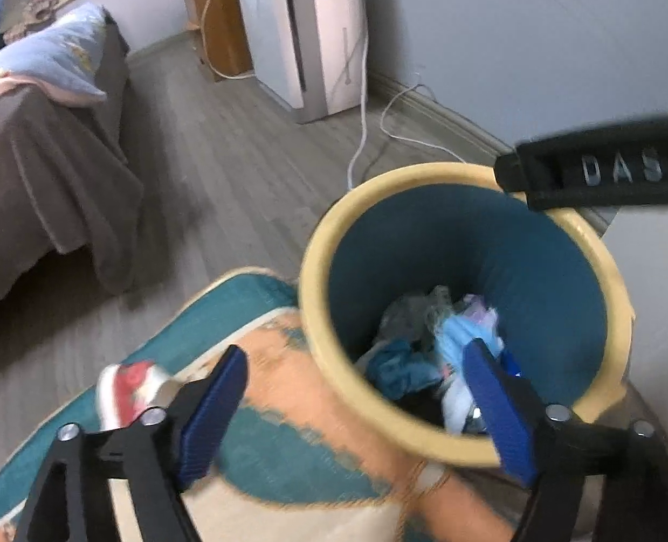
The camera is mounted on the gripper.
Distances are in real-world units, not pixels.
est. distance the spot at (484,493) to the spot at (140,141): 1.319 meters
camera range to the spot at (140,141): 0.970 meters
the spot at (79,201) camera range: 0.456 meters
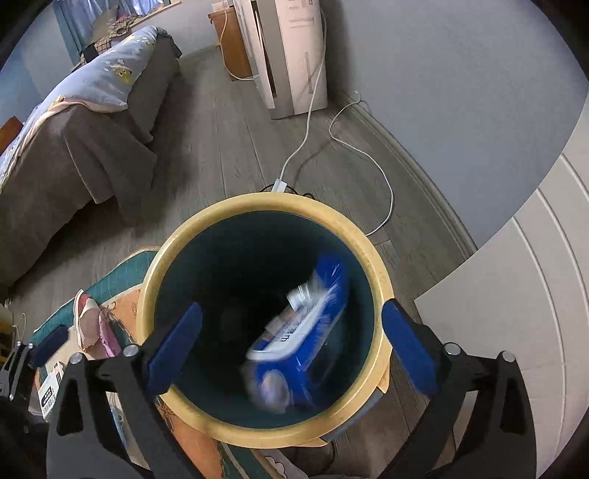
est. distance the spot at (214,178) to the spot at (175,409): 0.642 meters
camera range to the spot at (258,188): 0.613 meters
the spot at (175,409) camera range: 0.144 meters
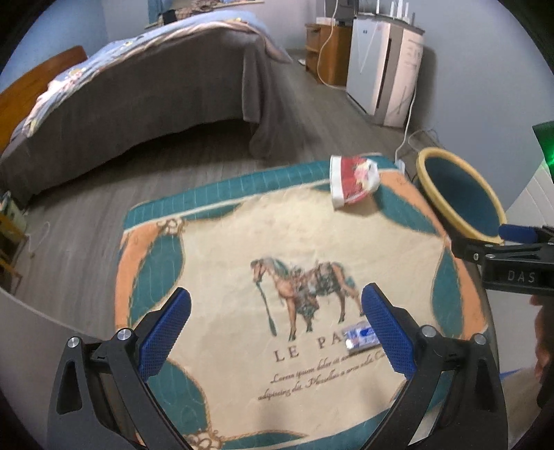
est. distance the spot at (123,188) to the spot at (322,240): 0.823 meters
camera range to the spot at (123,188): 0.693 meters
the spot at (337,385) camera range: 0.174 meters
